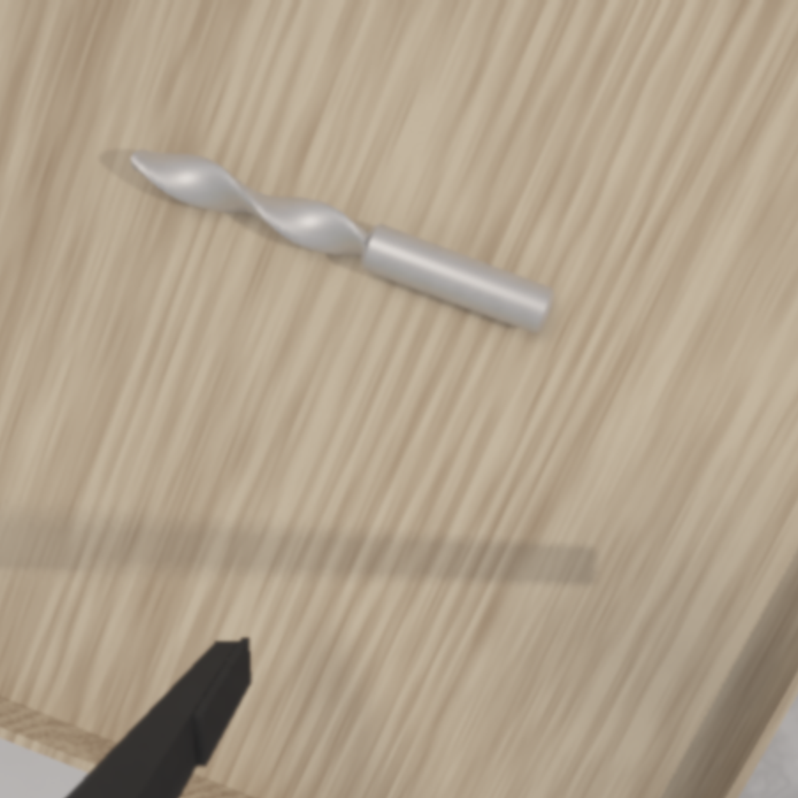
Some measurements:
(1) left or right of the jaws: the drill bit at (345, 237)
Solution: Left!
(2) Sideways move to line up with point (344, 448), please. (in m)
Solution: Close to 0.041 m to the left.
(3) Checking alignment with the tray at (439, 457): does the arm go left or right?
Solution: Left, no doubt.
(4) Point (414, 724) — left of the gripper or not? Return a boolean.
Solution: True
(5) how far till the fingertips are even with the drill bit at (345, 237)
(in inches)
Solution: Roughly 1.4 in ahead of the tips.
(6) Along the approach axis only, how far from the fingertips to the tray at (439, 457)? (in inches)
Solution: 1.7 in.
